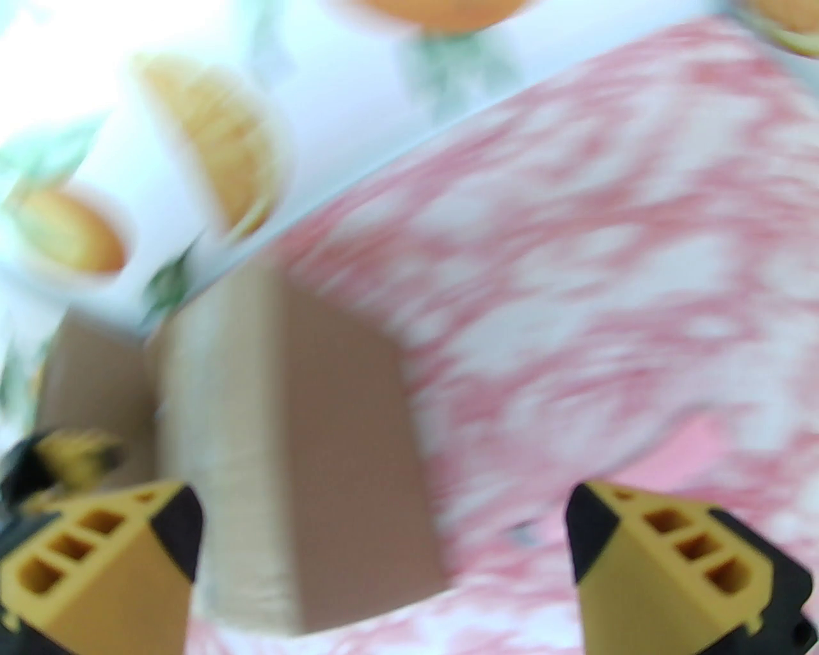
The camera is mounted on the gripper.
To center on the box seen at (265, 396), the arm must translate left.
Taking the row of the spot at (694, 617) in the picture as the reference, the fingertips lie above it.
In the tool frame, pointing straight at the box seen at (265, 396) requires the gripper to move down.
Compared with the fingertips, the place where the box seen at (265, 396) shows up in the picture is higher.
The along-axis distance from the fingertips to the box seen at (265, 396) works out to 0.11 m.
